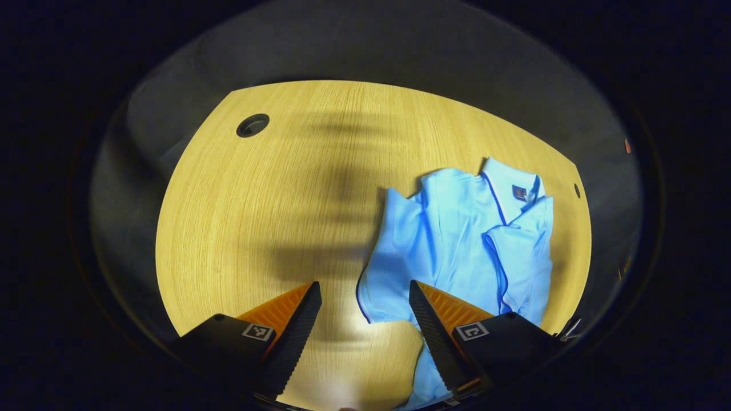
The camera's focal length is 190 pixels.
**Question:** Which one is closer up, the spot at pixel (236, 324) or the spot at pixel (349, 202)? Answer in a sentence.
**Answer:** I'd say the spot at pixel (236, 324).

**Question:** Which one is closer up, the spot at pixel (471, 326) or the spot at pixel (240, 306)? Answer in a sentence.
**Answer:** I'd say the spot at pixel (471, 326).

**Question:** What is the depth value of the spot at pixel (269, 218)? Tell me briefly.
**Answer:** 18.4 cm, roughly.

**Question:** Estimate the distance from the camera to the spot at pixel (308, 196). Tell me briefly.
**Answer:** Close to 19.7 cm.

